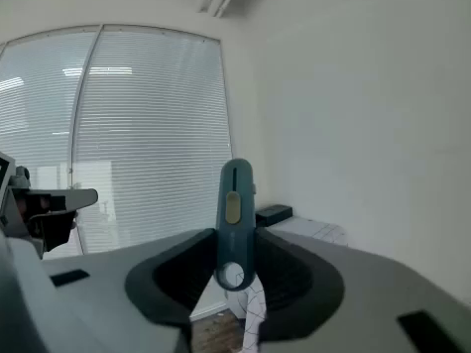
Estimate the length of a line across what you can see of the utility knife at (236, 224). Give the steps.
Physical size: about 2.8 cm
Endpoints: (216, 224), (255, 225)
Apparent size = sqrt((255 - 216)^2 + (225 - 224)^2) = 39 px
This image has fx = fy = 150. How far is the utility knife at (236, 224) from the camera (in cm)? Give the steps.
Distance from the camera = focal length * physical size / apparent size = 150 * 2.8 / 39 = 10.8 cm
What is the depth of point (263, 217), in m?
0.88
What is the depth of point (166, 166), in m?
0.90
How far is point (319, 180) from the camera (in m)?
0.79
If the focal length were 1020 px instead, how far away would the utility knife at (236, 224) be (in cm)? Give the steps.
Distance from the camera = focal length * physical size / apparent size = 1020 * 2.8 / 39 = 73.2 cm
